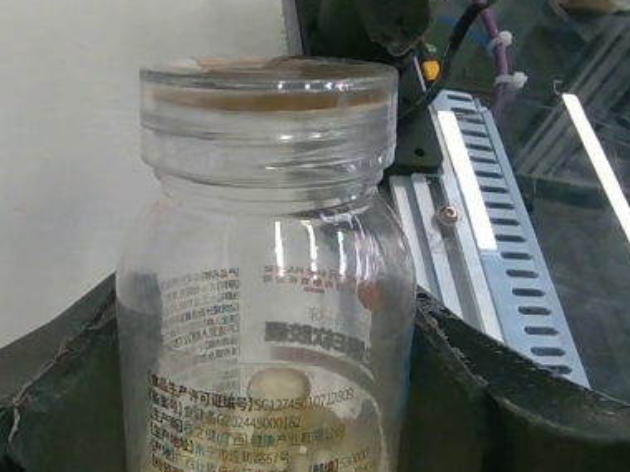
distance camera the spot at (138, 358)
10.2 centimeters
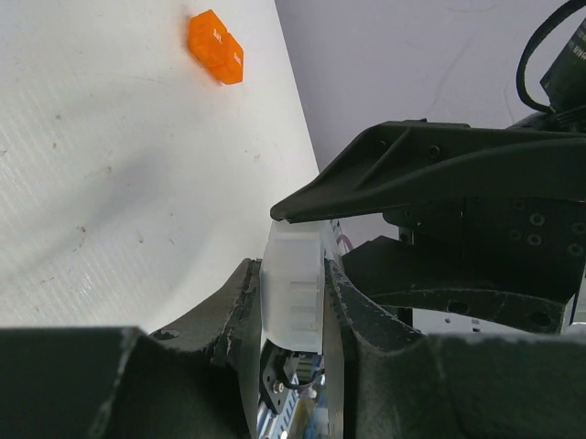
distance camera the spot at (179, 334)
7.2 centimeters
